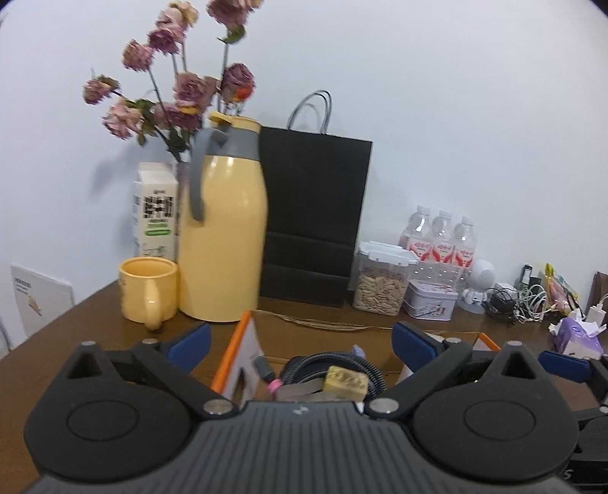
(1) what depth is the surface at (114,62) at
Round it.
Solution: 52 centimeters
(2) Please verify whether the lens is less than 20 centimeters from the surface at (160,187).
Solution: No
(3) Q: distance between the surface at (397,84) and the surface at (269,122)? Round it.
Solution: 31 centimeters
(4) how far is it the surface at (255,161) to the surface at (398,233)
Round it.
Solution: 38 centimeters
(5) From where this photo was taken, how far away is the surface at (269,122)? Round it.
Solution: 58 centimeters
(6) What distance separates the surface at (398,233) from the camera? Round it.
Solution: 63 centimeters
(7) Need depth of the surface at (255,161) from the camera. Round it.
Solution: 41 centimeters
